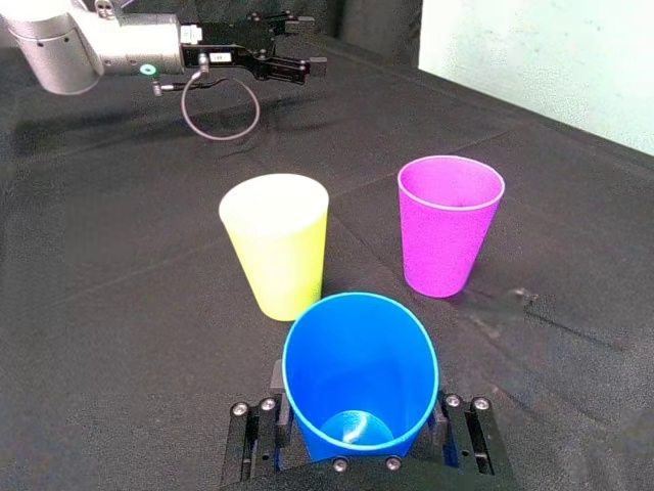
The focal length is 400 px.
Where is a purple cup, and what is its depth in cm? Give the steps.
Position in the image: (451, 194)
Endpoints: (409, 285), (461, 157)
Span in pixels = sqrt((461 - 409)**2 + (285 - 157)**2) = 138 px
Actual span ~ 9.5 cm
Distance from the camera = focal length * actual span / span in pixels = 400 * 9.5 / 138 = 27.5 cm
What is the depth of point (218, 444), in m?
0.211
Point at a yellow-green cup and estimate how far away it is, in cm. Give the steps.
Position in the image: (273, 215)
Endpoints: (241, 262), (325, 226)
Span in pixels = sqrt((325 - 241)**2 + (262 - 226)**2) = 91 px
Actual span ~ 5.4 cm
Distance from the camera = focal length * actual span / span in pixels = 400 * 5.4 / 91 = 23.7 cm
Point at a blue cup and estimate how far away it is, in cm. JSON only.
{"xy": [360, 365], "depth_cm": 18.9}
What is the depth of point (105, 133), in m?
0.519
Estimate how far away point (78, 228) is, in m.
0.361
